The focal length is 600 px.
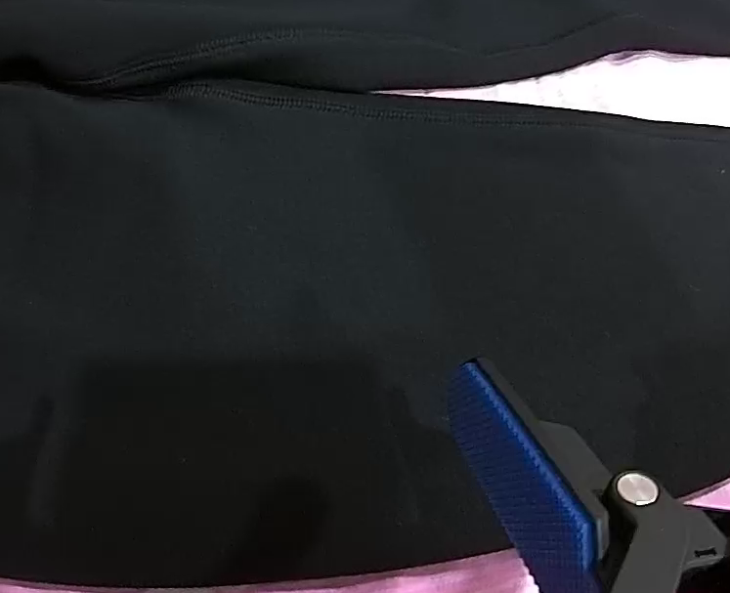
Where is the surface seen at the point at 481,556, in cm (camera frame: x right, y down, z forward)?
(3.8, 7.8, 16.7)

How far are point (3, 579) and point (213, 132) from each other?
0.18 metres

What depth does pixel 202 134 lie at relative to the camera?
21.9 centimetres

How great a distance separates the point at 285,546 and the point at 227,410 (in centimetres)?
4.5

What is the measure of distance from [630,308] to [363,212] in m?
0.11

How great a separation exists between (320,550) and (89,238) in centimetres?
13.0

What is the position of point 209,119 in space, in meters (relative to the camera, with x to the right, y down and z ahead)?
(-0.060, -0.069, 0.223)

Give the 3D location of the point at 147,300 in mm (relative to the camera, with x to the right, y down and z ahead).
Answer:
(-71, 2, 187)

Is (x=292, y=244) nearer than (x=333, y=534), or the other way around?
(x=333, y=534)

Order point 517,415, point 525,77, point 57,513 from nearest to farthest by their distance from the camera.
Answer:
point 517,415 → point 57,513 → point 525,77

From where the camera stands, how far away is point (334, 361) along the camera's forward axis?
0.19 metres

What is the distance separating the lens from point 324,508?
0.17 m

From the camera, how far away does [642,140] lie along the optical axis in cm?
25.2

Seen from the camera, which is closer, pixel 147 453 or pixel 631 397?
pixel 147 453

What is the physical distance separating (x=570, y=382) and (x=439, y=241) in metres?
0.07

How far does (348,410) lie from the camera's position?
7.12 inches

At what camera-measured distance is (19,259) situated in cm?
18.5

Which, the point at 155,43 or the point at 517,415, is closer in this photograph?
the point at 517,415

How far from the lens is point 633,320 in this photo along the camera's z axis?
20.6cm

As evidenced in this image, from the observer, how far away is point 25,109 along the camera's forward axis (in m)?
0.21

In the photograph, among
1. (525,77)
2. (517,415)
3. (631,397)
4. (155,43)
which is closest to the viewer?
(517,415)

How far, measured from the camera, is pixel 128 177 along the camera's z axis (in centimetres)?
20.5

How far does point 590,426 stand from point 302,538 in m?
0.10
